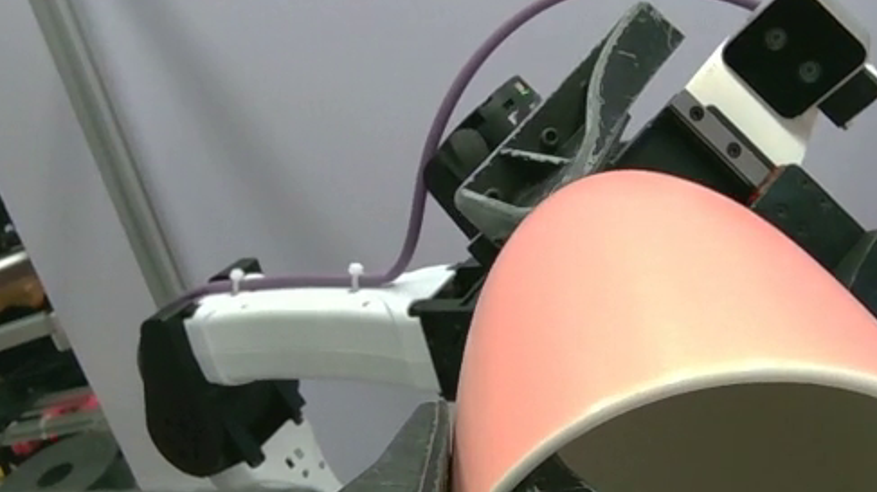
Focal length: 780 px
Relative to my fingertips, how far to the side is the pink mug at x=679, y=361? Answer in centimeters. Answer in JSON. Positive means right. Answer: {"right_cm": 2.5}
